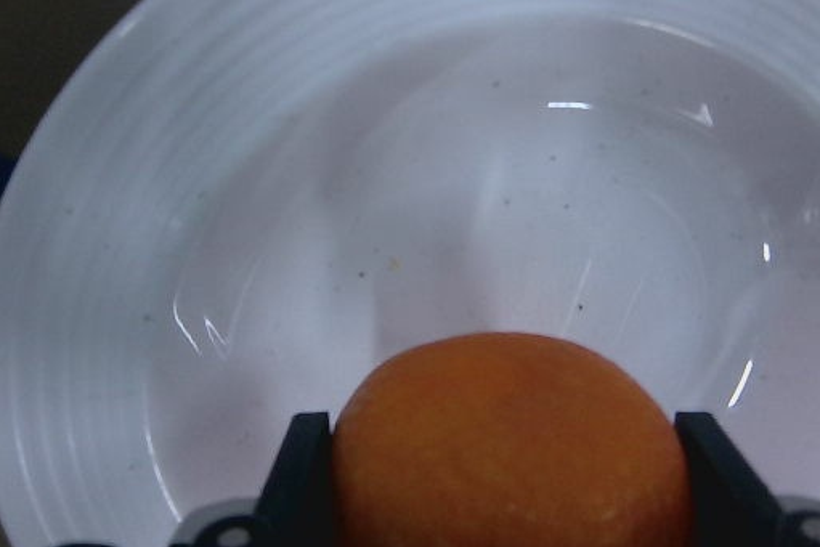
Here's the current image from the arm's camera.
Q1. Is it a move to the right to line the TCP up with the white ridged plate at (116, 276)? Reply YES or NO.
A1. NO.

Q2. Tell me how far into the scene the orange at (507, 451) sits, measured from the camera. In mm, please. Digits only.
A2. 123

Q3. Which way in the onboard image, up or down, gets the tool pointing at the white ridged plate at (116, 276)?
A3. up

